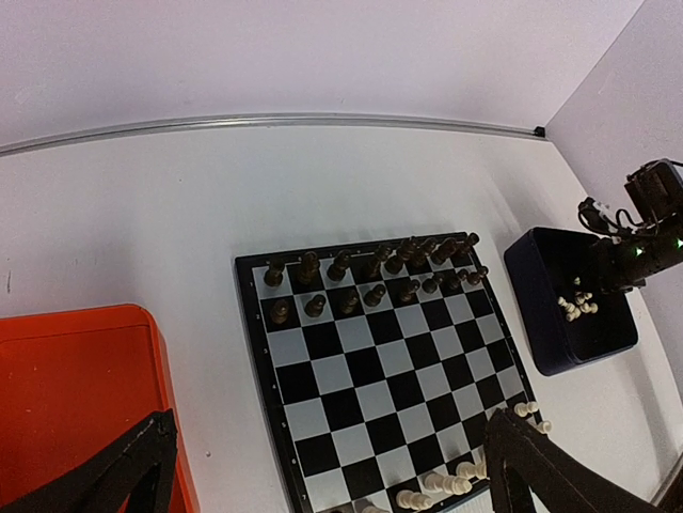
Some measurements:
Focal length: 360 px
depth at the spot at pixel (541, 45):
49.6 centimeters
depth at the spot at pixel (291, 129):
46.9 centimeters
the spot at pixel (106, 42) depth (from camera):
31.2 centimeters
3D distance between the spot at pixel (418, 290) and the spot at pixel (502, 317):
11.2 centimeters
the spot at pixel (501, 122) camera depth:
67.5 centimeters
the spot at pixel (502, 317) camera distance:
38.3 centimeters
